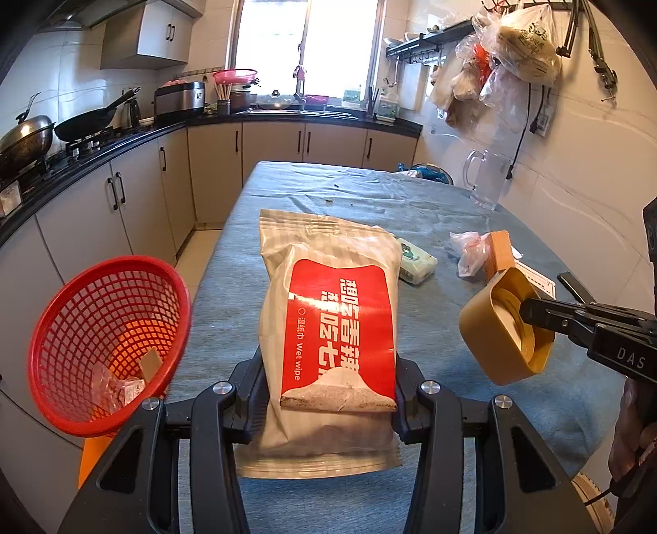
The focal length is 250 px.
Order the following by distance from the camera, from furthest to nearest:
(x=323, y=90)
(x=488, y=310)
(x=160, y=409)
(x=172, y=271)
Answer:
(x=323, y=90), (x=172, y=271), (x=488, y=310), (x=160, y=409)

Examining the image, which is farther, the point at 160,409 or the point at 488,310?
the point at 488,310

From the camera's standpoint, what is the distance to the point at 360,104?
5.425ft

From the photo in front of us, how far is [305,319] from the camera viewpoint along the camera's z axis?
0.091 meters

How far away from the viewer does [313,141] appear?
52.63 inches

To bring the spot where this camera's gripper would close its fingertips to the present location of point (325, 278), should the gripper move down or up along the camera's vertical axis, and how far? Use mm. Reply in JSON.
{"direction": "up", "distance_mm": 33}

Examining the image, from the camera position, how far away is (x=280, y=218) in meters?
0.120

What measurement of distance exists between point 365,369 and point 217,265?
0.205 meters

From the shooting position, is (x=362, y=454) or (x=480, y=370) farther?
(x=480, y=370)

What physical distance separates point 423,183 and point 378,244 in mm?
574

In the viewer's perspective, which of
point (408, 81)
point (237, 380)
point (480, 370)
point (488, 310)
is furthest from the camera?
point (408, 81)

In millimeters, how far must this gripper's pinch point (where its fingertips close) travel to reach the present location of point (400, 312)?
118

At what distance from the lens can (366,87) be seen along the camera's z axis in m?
1.569

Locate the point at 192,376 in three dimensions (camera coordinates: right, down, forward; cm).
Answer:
(-9.3, 7.2, 14.6)

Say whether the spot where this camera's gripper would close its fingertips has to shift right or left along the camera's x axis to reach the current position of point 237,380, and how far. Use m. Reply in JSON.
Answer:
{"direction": "left", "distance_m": 0.032}

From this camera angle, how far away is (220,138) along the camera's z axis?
1243mm

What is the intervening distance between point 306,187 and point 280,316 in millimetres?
398

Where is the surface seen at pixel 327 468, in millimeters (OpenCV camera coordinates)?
(0, 75, 76)

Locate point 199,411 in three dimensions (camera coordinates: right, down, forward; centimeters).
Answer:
(-4.0, 4.3, 6.3)

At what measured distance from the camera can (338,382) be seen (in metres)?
0.080

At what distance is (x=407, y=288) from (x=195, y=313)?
206 millimetres

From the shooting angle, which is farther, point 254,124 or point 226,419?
point 254,124

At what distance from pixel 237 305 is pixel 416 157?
1563 mm

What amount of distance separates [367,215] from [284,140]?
1.193m

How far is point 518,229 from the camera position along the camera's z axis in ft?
1.590

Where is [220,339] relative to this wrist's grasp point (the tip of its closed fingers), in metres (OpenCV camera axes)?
(-0.080, 0.016, 0.044)

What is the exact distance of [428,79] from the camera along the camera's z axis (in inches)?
43.21
